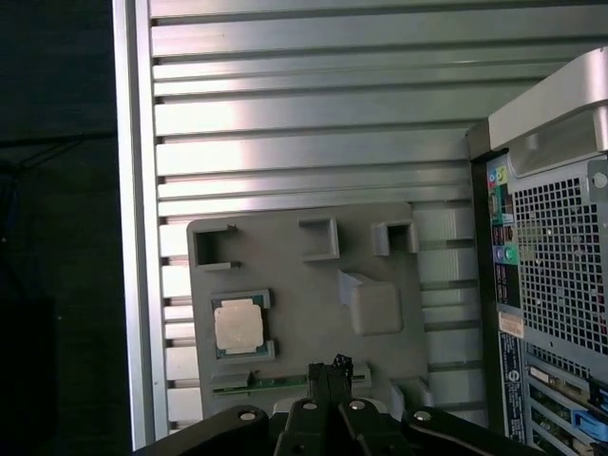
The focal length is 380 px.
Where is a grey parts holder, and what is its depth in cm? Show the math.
Pixel: (309, 327)
Endpoints: (194, 318), (420, 300)
Apparent size = √((420 − 194)² + (318 − 300)²) = 227 px
Actual size ≈ 21.7 cm
Depth = focal length × actual size ÷ apparent size = 380 × 21.7 ÷ 227 = 36.3 cm
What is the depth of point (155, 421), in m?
0.363
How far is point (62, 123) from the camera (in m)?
1.215
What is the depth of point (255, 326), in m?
0.344
